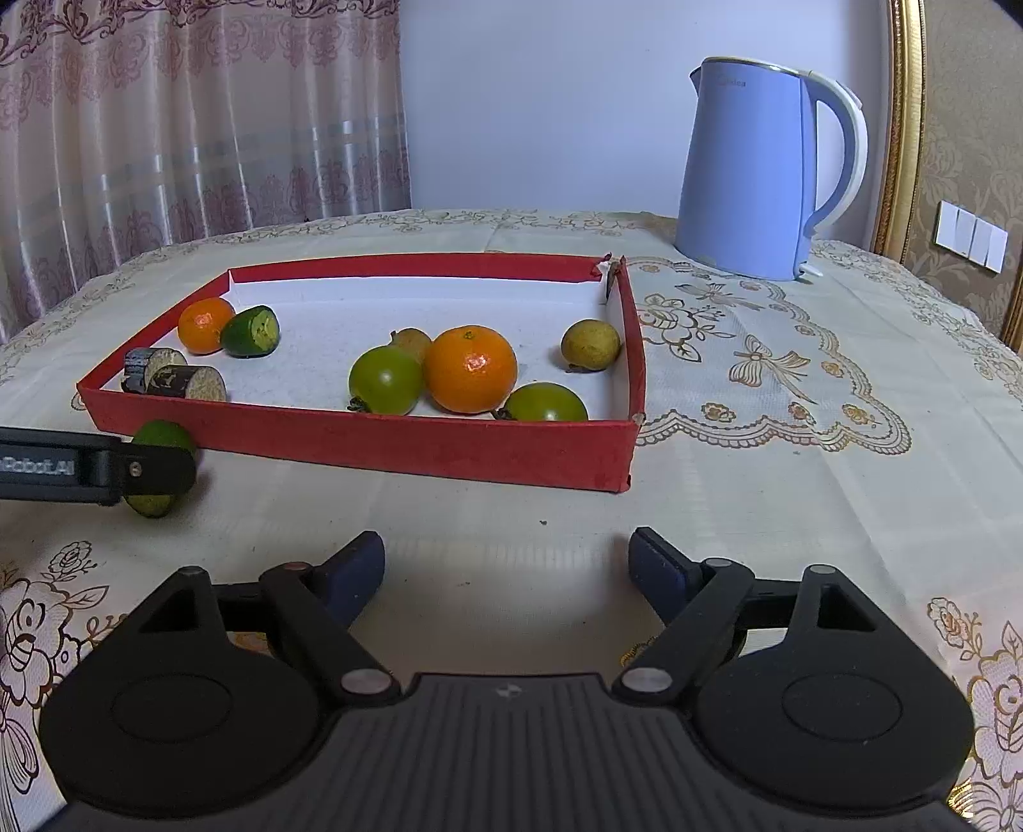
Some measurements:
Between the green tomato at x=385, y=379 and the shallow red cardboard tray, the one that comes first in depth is the shallow red cardboard tray.
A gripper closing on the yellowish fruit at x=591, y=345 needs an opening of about 30 mm.
